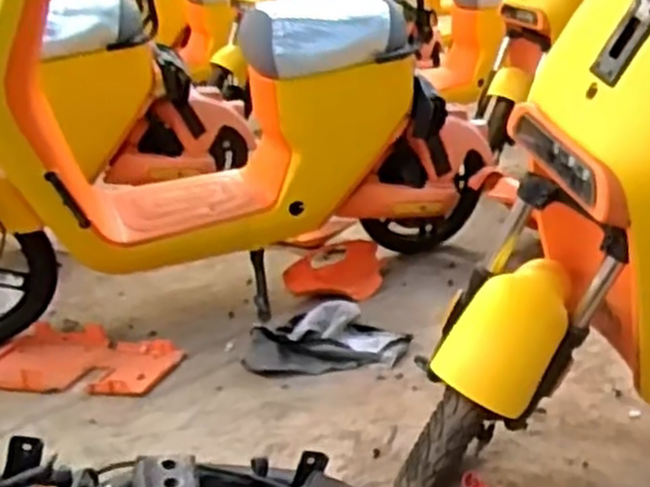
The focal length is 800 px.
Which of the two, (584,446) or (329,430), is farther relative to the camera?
(329,430)

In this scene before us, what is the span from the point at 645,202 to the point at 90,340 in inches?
48.11

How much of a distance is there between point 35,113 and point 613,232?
1098 mm

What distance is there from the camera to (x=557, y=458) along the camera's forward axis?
49.56 inches

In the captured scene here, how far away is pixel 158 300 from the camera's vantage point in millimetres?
1960

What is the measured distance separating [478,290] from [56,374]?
939mm

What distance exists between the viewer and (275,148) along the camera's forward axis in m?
1.807

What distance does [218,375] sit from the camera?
158.9 centimetres

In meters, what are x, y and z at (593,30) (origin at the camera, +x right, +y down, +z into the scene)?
(0.312, -0.246, 0.915)

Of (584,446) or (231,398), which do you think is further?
(231,398)

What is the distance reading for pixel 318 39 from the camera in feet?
5.548

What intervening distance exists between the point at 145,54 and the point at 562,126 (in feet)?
5.230

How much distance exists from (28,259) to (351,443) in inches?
32.01

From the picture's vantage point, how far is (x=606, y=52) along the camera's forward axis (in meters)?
0.882

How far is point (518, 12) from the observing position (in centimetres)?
257.6

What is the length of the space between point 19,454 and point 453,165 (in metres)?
1.599

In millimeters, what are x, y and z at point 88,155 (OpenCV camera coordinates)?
(-606, -220, 2229)

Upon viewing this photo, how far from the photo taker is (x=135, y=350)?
5.586 feet

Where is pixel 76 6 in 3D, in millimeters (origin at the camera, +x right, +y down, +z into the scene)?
(-599, -577, 2149)

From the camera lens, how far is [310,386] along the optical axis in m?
1.554
